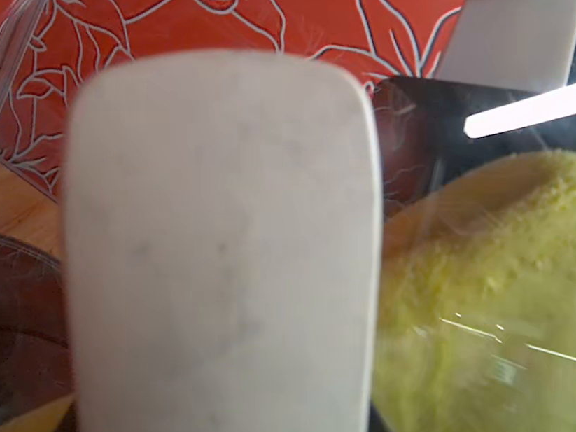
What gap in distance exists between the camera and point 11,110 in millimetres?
809

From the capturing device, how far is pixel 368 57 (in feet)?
2.367

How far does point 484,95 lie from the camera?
0.678 ft

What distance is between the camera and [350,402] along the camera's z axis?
0.084 metres

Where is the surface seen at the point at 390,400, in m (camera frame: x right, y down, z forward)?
(0.024, 0.041, 0.130)

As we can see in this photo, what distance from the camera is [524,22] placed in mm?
198

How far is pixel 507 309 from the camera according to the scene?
13.0cm

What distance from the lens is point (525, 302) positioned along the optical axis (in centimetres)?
12.9

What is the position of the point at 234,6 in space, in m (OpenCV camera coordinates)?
(-0.086, -0.316, 0.712)

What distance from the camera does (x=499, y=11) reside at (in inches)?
7.86

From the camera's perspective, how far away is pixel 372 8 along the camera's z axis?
696mm

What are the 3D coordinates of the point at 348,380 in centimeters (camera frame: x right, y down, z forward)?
(0.8, 2.1, 7.5)
